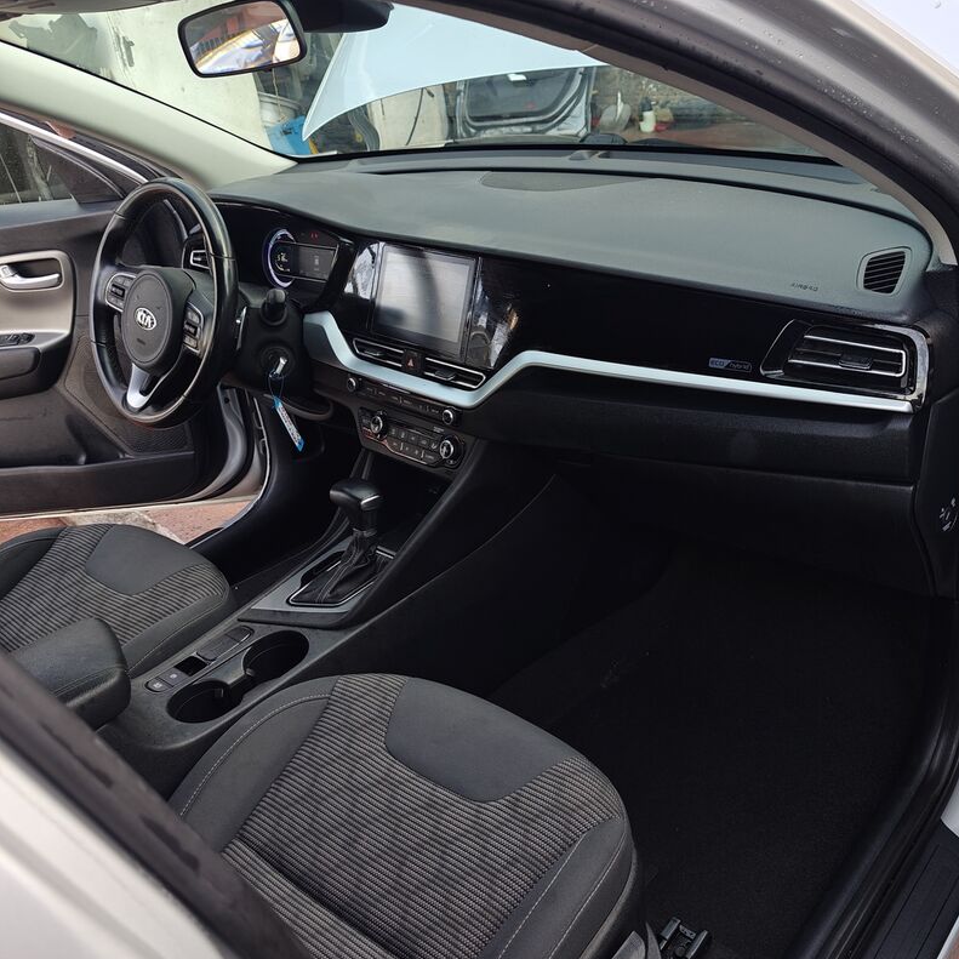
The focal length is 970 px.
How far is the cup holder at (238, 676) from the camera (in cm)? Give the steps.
Endpoints: (175, 719), (304, 636)
Actual span ≈ 20.0 cm
Apparent span = √((304 − 175)² + (719 − 636)²) = 153 px
Distance from the camera = focal length × actual span / apparent span = 970 × 20.0 / 153 = 126.8 cm
